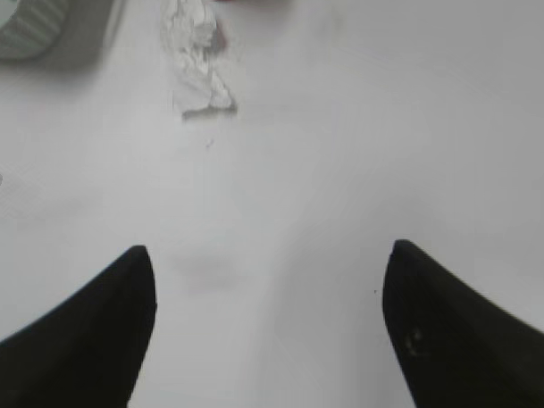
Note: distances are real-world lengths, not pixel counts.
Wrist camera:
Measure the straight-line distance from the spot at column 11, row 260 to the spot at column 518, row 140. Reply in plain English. As the crow flies, the spot at column 11, row 260 to the spot at column 518, row 140 is 0.428m.
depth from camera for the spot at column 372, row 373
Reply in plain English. Relative to the camera, the spot at column 372, row 373 sits at a depth of 0.373m.
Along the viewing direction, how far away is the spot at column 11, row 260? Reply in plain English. As far as I can tell, the spot at column 11, row 260 is 0.355m from the camera.
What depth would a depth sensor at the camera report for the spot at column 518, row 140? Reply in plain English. The distance from the camera to the spot at column 518, row 140 is 0.371m.
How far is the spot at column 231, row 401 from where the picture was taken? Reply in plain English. Relative to the camera, the spot at column 231, row 401 sits at a depth of 0.369m.
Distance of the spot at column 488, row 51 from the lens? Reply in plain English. The picture puts the spot at column 488, row 51 at a depth of 0.366m.
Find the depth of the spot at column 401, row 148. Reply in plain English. The spot at column 401, row 148 appears at a camera distance of 0.366m.
